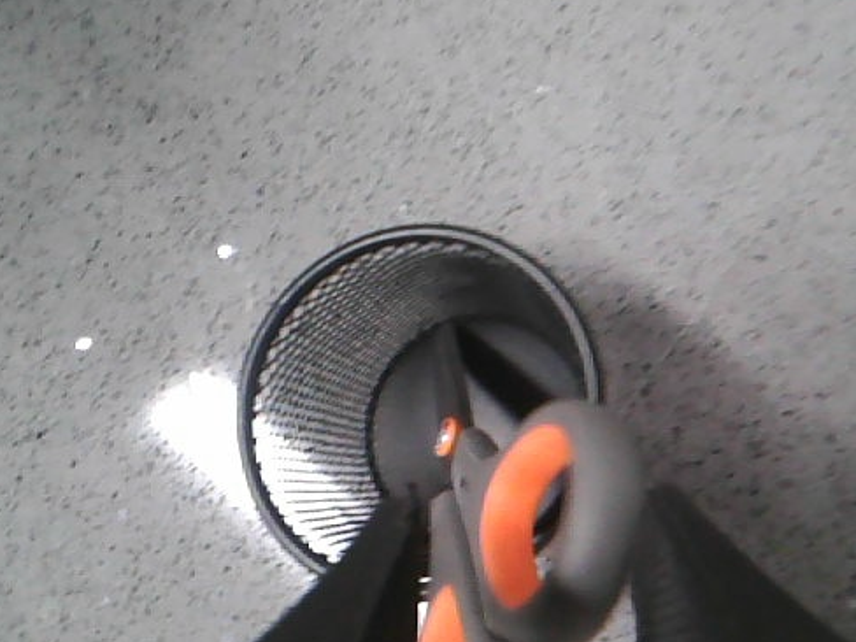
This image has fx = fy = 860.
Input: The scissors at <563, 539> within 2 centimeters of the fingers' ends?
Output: yep
